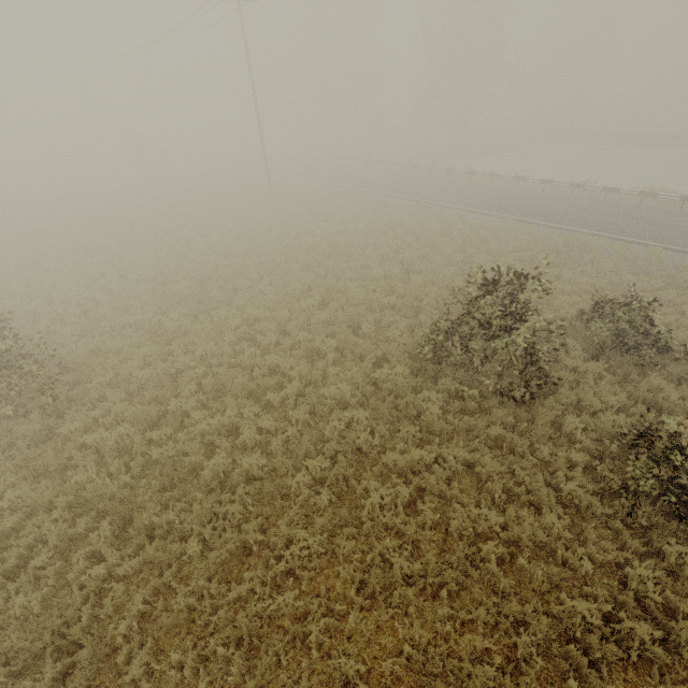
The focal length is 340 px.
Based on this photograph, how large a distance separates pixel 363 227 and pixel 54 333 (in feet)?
51.1

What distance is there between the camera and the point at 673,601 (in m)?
5.49

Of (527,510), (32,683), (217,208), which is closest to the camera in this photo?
(32,683)

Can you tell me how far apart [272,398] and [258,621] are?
4.93m

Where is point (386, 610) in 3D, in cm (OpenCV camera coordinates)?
(65, 404, 523)

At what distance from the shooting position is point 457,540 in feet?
20.5

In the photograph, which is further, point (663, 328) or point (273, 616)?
point (663, 328)

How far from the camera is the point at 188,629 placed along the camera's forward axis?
557 centimetres

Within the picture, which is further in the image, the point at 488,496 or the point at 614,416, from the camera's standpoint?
the point at 614,416

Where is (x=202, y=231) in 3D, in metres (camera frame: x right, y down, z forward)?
(-8.81, -7.00, 21.44)

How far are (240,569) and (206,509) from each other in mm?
1318

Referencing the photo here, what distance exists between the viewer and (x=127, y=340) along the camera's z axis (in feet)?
38.3

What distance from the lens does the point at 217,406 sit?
9.38m

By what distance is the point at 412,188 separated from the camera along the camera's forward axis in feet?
89.4

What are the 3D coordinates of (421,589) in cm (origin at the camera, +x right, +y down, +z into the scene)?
(133, 419, 587)

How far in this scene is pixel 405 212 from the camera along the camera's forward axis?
22.0 metres

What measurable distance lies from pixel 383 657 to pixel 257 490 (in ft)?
11.0

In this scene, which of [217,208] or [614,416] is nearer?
[614,416]

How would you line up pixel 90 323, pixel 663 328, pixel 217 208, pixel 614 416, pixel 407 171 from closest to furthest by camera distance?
pixel 614 416 → pixel 663 328 → pixel 90 323 → pixel 217 208 → pixel 407 171
